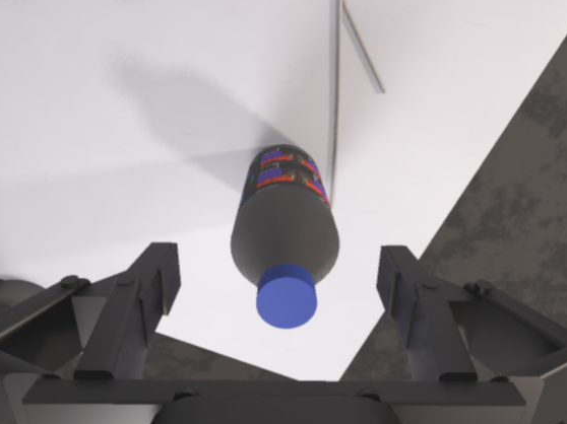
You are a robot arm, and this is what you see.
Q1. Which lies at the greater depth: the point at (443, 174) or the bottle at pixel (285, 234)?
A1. I think the point at (443, 174).

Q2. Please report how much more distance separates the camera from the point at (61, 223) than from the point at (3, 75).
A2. Something like 0.053 m.

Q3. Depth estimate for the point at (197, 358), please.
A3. Approximately 1.348 m.

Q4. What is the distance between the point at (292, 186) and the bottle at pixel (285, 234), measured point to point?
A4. Roughly 0.046 m in a straight line.

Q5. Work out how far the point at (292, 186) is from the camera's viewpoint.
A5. 0.253 m.

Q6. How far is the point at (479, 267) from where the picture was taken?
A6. Approximately 1.222 m.

